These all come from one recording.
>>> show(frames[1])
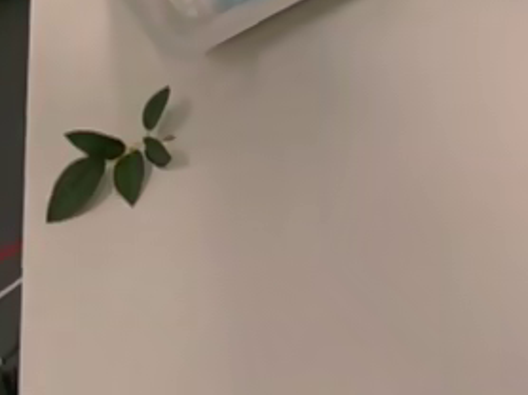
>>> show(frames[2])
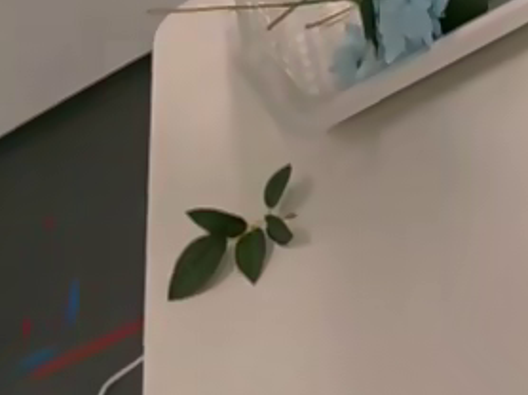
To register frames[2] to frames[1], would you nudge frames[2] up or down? Up.
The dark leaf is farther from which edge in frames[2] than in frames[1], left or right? Left.
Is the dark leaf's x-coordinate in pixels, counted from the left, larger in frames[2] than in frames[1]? Yes.
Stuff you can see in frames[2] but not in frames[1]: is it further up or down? Up.
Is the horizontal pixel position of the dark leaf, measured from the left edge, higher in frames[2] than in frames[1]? Yes.
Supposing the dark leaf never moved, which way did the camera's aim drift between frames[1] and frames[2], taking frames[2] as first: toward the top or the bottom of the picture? The bottom.
